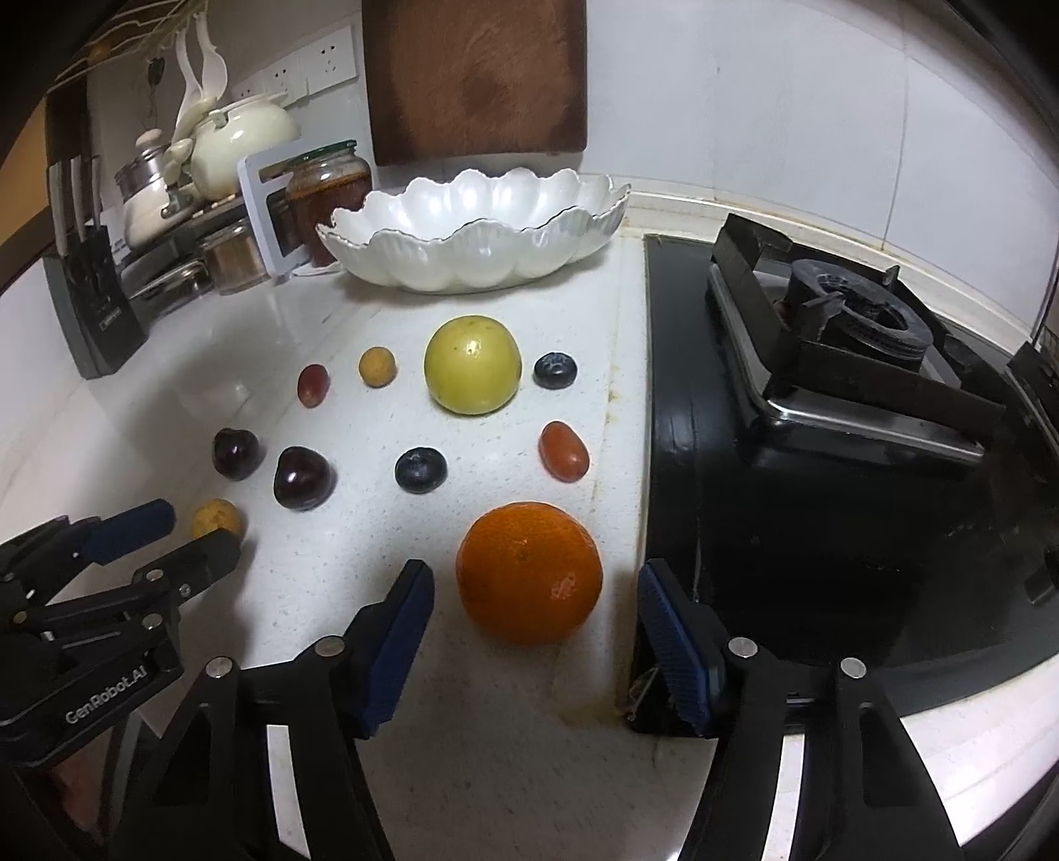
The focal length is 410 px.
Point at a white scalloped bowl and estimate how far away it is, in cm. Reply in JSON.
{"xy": [476, 231], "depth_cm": 22.0}
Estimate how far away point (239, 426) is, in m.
0.212
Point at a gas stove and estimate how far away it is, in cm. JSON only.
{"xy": [854, 476], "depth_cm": 15.7}
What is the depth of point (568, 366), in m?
0.207
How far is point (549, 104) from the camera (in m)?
0.318
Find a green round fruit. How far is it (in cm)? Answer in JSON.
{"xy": [472, 363], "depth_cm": 17.7}
